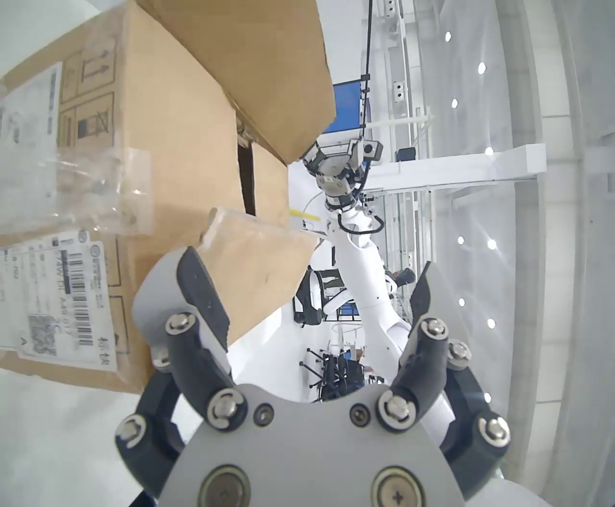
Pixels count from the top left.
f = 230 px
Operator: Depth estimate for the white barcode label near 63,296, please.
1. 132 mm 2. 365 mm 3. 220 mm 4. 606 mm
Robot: 1.
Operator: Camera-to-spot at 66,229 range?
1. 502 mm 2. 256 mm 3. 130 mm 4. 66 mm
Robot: 3.
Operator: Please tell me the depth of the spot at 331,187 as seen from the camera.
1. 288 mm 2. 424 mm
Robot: 2.
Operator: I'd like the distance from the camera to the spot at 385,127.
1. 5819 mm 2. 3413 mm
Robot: 1.
